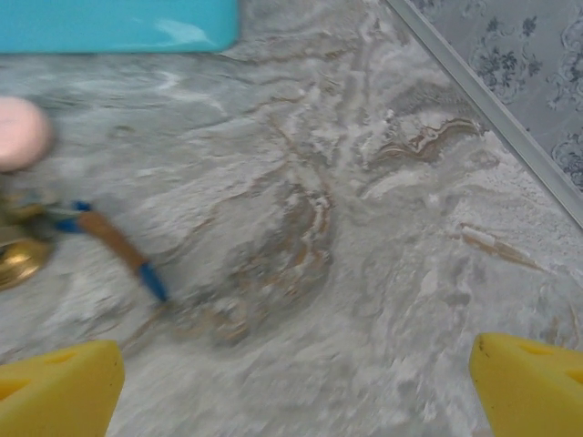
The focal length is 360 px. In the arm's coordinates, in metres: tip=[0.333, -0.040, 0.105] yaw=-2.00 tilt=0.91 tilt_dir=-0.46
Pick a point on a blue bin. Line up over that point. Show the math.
Blue bin: at (35, 26)
Where the gripper would land: (290, 374)
Gap right in the image ≈ -0.164 m
Gap up in the image ≈ 0.207 m
Image right, in the arm's axes = (cos(yaw), sin(yaw)) = (cos(-2.00), sin(-2.00)) = (-0.416, -0.909)
Image up, in the arm's axes = (-sin(yaw), cos(yaw)) = (0.909, -0.416)
Move = gap right * image right + gap up * image up = -0.164 * (-0.416, -0.909) + 0.207 * (0.909, -0.416) = (0.256, 0.063) m
New position = tip + move = (0.333, -0.040) + (0.256, 0.063) = (0.589, 0.023) m
Length of the move = sqrt(0.256^2 + 0.063^2) = 0.264 m
Lined up to begin with (within 0.02 m)? 0.264 >= 0.02, so no
